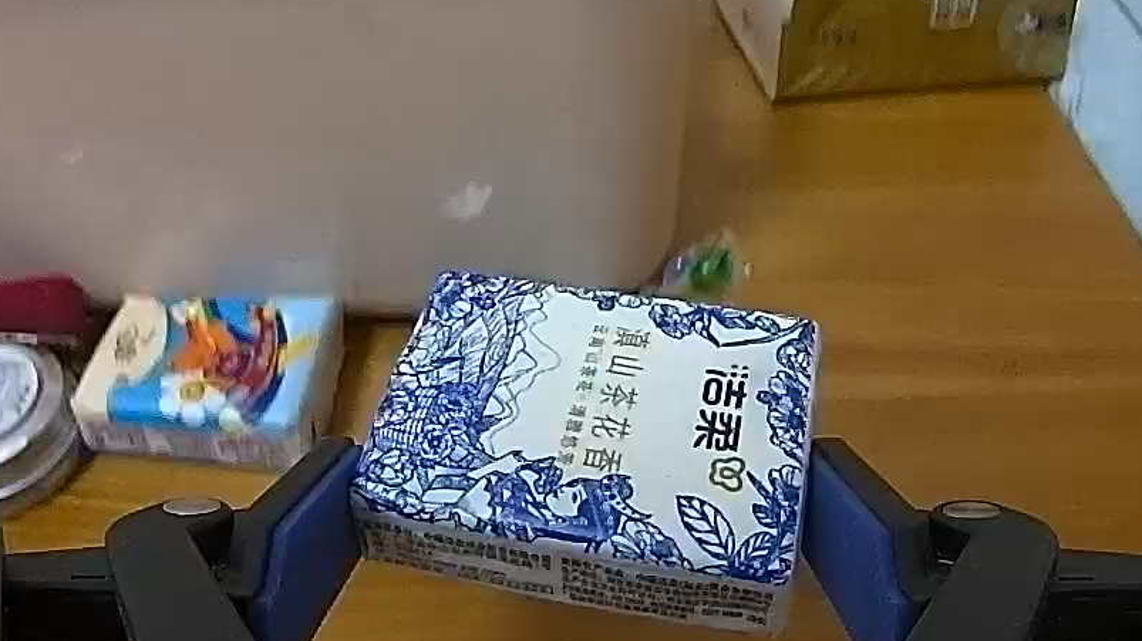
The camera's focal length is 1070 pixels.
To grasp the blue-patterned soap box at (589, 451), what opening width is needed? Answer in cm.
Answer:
5.5 cm
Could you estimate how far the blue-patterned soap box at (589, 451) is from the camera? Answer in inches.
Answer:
5.1 in
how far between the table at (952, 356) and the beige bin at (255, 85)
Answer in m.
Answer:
0.199 m
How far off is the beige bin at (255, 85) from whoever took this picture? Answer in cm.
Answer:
23.9 cm
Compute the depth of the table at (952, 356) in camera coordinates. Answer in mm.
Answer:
287 mm
